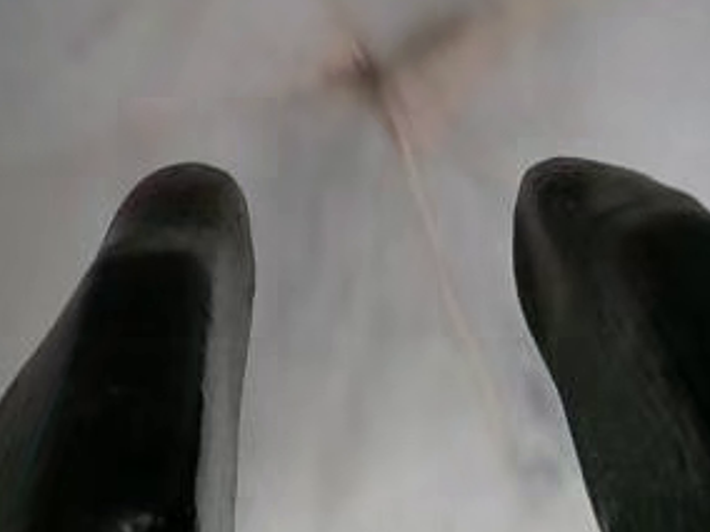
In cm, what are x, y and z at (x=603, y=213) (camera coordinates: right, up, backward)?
(2.0, 0.5, -8.4)

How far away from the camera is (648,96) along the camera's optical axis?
657 mm

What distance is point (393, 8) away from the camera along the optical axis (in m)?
0.640

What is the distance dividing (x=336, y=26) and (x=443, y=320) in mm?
200

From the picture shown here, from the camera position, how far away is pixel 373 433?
2.161 ft

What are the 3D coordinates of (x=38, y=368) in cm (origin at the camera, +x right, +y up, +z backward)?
(-2.1, -0.7, -6.8)

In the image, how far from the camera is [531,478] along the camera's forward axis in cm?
66.7

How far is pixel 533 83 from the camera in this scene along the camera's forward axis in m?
0.650

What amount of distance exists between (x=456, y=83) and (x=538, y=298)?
1.839 ft

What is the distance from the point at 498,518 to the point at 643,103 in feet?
0.912

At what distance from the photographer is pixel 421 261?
65.3cm

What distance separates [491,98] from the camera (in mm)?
649

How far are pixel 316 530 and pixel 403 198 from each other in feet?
0.705

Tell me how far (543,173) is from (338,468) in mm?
572

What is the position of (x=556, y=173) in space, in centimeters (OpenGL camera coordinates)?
(2.0, 0.9, -10.0)

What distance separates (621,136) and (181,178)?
0.598 metres

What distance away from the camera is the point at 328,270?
2.133ft

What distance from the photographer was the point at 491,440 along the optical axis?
0.664 m
